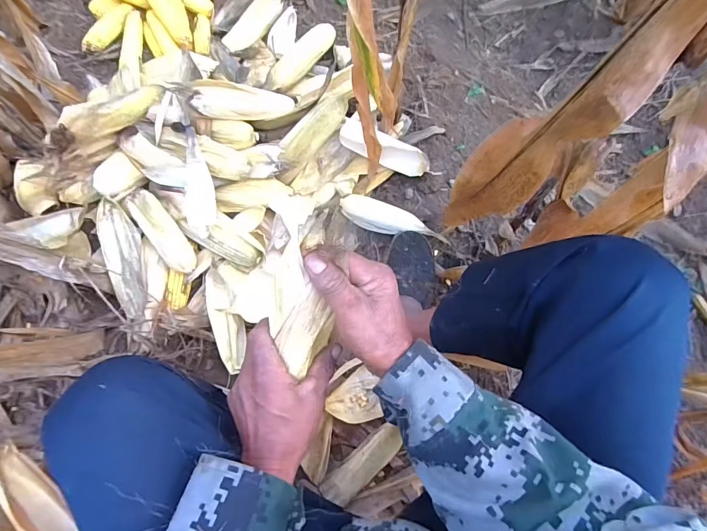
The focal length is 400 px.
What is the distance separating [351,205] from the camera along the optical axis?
0.892 meters

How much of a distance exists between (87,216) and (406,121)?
0.725 m

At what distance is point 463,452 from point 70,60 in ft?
4.153

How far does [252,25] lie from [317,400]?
39.88 inches

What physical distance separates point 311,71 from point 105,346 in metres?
0.788

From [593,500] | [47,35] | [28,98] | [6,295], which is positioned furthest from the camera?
[47,35]

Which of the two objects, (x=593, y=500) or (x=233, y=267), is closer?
(x=593, y=500)

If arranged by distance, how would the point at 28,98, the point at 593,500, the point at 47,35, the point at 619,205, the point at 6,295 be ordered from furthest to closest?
the point at 47,35 > the point at 6,295 > the point at 28,98 > the point at 619,205 > the point at 593,500

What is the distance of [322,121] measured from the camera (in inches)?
33.28

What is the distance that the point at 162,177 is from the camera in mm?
826

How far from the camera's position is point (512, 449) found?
1.069 ft

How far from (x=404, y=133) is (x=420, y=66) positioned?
25.4 cm

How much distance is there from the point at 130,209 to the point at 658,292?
859 millimetres

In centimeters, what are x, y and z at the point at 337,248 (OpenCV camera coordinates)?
(-1.3, -1.4, 33.7)

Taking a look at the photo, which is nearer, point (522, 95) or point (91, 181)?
point (91, 181)

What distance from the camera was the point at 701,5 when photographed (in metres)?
0.298

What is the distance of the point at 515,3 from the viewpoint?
1.188 m

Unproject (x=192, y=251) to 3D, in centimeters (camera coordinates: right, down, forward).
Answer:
(-32.3, -2.9, 80.4)

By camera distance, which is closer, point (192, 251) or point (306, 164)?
point (192, 251)

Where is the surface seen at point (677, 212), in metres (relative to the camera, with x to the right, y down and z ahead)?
(0.805, -0.131, 0.997)

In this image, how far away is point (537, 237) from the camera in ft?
2.003

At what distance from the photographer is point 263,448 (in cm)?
36.8

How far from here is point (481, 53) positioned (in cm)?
115.2
